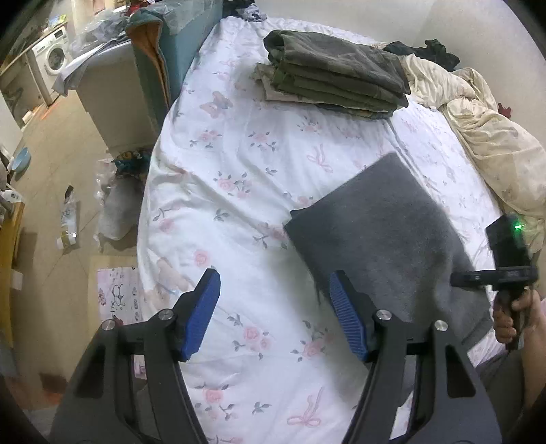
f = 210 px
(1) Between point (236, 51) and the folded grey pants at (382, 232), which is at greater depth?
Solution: point (236, 51)
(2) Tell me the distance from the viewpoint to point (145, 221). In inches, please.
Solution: around 9.6 inches
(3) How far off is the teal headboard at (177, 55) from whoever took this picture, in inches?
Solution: around 9.9 inches
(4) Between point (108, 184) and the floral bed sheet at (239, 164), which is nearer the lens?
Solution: the floral bed sheet at (239, 164)
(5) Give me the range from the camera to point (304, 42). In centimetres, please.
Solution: around 28.5 centimetres
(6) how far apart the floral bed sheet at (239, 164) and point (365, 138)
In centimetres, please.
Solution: around 27.8 centimetres
